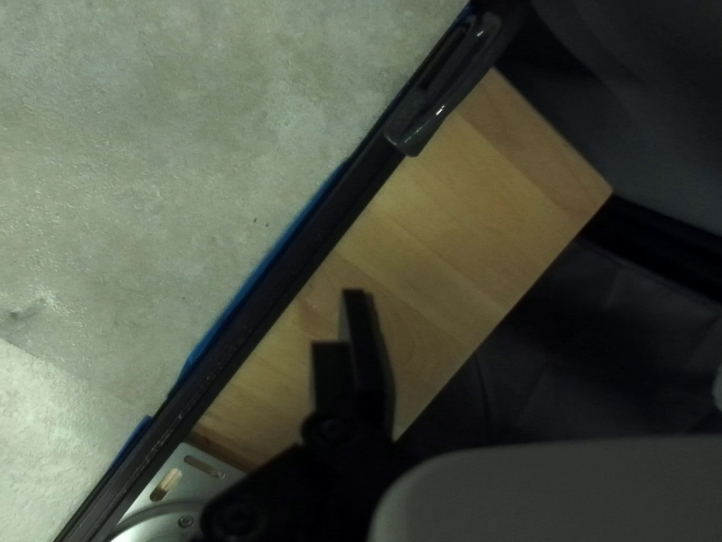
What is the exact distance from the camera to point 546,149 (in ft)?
1.340

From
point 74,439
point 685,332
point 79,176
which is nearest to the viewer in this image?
point 79,176

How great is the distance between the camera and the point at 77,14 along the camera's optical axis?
302 mm

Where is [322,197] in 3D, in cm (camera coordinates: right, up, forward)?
(-2.3, 4.2, 37.1)

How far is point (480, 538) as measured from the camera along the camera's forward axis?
72 mm

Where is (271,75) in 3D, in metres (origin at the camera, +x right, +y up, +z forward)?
(-0.048, 0.103, 0.341)

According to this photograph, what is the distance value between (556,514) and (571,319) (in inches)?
52.33

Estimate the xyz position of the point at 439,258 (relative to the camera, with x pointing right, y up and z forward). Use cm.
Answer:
(4.8, 0.8, 41.2)

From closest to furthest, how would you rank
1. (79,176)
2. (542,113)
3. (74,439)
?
(79,176), (74,439), (542,113)

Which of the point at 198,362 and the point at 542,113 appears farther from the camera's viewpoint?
the point at 542,113

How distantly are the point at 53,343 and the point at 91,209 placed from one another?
8.3 cm

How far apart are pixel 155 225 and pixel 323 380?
9.84 inches

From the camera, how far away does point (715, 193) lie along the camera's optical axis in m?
0.367

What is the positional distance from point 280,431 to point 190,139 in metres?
0.199

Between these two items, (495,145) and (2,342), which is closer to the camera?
(2,342)

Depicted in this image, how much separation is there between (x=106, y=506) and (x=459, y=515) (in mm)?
369

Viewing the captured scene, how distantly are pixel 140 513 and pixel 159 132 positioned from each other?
24.9 cm

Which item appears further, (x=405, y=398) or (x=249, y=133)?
(x=405, y=398)

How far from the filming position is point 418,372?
1.428 ft

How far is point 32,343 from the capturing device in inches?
13.70

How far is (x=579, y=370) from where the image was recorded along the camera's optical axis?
1379mm

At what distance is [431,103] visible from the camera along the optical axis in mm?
340

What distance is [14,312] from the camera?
339 mm
